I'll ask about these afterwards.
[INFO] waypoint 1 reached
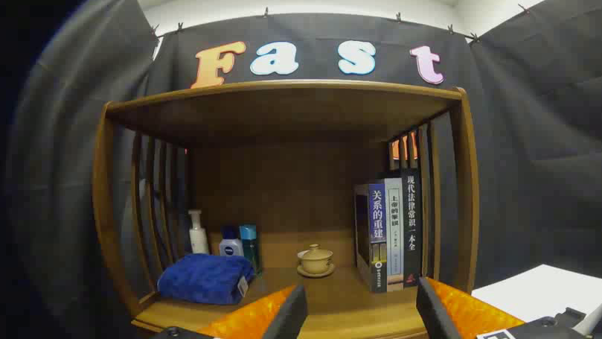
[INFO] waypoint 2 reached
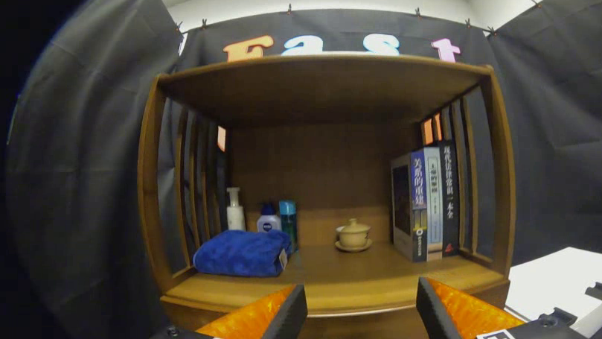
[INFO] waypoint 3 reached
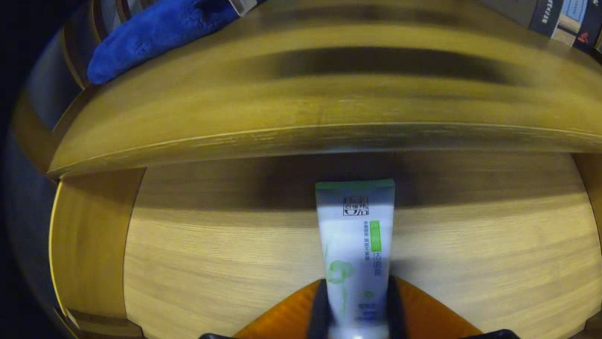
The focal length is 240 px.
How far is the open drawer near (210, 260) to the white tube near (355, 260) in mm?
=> about 138 millimeters
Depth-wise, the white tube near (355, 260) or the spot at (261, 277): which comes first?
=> the white tube near (355, 260)
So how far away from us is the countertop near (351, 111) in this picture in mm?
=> about 73 millimeters
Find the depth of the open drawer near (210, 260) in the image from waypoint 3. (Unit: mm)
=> about 191 millimeters
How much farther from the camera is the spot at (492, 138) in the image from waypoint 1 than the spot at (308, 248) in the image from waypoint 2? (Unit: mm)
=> 415 millimeters
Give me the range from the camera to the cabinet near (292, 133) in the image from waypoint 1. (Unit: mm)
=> about 558 millimeters
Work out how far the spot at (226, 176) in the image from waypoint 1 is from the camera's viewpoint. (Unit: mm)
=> about 655 millimeters
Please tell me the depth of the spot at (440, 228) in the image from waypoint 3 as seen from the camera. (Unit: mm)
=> about 159 millimeters
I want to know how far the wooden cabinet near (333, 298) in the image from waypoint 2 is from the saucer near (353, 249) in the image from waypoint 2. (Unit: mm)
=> about 247 millimeters
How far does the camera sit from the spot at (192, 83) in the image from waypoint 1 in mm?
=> about 1107 millimeters
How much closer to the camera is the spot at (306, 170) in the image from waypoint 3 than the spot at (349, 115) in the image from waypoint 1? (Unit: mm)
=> 213 millimeters
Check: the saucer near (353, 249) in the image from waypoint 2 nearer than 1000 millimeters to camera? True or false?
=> true
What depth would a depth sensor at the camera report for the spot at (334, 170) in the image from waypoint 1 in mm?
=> about 652 millimeters
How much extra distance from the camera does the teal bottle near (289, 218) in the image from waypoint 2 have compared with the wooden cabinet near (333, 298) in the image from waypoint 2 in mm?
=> about 292 millimeters
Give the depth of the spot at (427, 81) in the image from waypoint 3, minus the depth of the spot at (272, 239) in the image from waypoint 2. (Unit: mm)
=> -422 millimeters
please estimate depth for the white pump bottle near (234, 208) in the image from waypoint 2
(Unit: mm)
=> about 622 millimeters
